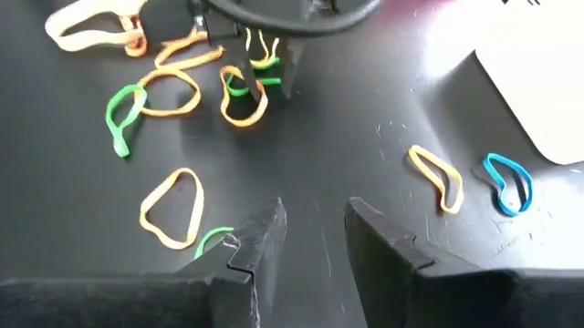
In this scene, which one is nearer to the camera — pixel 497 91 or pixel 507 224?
pixel 507 224

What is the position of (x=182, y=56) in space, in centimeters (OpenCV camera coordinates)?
(-11.6, -11.3, 31.7)

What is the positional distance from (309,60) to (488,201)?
237mm

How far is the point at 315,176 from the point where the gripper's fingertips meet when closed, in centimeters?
16.7

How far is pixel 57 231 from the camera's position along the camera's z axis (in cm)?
22.6

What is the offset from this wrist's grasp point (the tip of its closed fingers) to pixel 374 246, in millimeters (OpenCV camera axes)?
(11, 3, -33)

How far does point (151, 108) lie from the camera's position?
284 millimetres

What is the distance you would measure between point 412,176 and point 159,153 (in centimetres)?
23.9

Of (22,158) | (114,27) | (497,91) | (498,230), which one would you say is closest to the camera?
(22,158)

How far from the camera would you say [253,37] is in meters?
0.343

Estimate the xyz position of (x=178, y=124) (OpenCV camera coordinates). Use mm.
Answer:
(-106, -35, 280)

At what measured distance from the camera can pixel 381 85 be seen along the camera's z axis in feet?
1.103

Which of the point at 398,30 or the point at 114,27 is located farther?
the point at 398,30

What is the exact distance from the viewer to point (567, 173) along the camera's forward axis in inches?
12.43

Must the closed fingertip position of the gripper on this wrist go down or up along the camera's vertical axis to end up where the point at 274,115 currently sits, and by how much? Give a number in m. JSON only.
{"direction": "up", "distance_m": 0.065}

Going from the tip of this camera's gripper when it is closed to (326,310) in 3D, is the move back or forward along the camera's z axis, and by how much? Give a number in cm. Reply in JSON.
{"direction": "forward", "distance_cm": 11.8}

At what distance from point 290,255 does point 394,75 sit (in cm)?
23.9

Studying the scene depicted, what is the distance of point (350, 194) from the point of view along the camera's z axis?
0.272m

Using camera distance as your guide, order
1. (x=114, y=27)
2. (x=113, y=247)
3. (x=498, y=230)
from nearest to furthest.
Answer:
(x=113, y=247) → (x=498, y=230) → (x=114, y=27)

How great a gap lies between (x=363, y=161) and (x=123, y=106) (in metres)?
0.236

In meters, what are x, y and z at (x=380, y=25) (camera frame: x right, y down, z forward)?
(0.116, -0.175, 0.381)

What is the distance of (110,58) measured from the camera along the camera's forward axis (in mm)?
304

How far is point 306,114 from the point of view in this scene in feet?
0.999

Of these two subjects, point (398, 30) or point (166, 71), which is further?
point (398, 30)

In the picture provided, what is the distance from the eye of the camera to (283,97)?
31.1 centimetres

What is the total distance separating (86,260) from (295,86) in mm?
243

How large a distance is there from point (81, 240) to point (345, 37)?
1.114 feet
